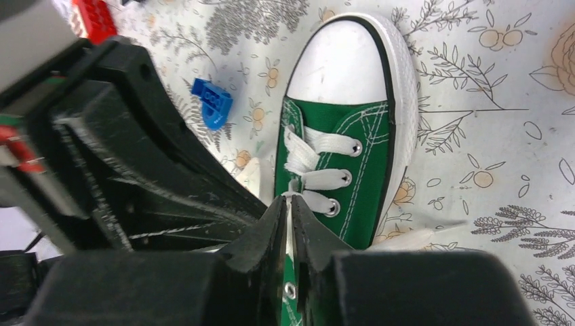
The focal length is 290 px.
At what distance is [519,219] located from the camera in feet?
0.508

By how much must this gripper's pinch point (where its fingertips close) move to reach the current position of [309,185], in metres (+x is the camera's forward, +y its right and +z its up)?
(0.010, 0.011, 0.008)

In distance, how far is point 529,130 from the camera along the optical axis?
15.1cm

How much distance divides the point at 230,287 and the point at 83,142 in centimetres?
9.2

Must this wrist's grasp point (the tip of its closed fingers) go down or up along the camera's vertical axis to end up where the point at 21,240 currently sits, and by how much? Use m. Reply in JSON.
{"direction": "down", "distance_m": 0.141}

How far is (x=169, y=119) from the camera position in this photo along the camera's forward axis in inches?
5.39

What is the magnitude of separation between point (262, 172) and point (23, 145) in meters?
0.164

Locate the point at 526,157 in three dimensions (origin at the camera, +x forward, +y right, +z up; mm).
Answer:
(152, 124, 4)

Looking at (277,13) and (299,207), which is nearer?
(299,207)

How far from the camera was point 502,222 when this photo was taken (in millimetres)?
159

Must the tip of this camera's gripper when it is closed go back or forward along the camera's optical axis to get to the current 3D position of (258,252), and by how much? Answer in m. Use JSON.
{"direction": "back", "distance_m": 0.070}

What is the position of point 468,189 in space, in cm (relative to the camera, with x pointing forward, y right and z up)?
(16.8, 10.3, -1.3)

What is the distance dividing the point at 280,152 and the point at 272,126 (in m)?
0.053

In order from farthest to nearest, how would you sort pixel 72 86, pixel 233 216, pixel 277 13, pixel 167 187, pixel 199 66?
pixel 199 66 > pixel 277 13 > pixel 233 216 > pixel 167 187 > pixel 72 86

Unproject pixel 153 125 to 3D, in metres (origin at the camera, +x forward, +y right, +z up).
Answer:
(0.129, -0.060, 0.018)

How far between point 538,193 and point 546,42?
2.99 inches

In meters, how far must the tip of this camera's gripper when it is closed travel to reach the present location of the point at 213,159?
0.045

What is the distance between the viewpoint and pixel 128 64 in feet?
0.375

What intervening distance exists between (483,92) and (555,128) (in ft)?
0.123

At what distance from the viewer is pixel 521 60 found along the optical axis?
0.497ft

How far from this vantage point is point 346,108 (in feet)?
0.528

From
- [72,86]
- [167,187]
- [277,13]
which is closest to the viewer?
[72,86]

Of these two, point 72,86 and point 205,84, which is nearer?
point 72,86

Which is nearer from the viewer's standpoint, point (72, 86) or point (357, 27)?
point (72, 86)

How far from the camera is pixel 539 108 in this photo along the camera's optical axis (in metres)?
0.148

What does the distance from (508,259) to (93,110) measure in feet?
0.679

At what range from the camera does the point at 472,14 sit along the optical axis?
163 millimetres
